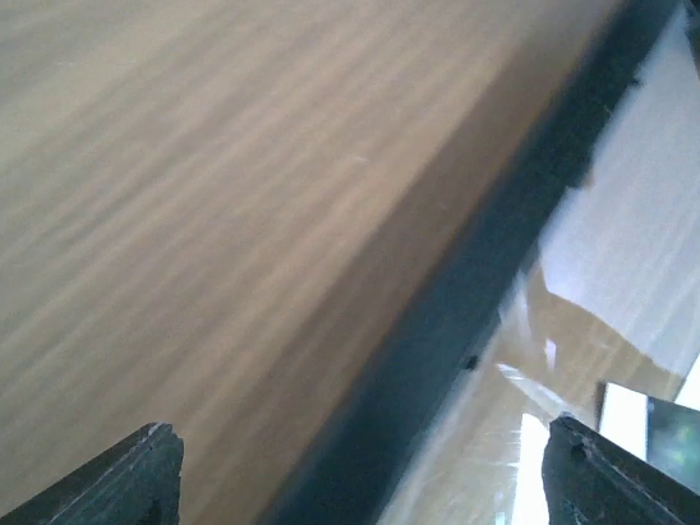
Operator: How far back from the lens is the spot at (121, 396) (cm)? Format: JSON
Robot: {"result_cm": 13.0}
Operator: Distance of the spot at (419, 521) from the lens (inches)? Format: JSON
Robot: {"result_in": 5.3}
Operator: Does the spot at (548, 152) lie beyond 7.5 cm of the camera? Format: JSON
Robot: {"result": true}
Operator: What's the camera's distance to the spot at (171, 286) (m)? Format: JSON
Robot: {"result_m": 0.141}
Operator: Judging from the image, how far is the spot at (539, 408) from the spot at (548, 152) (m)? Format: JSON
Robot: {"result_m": 0.093}
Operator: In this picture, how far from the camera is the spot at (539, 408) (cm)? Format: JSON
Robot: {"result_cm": 15.3}
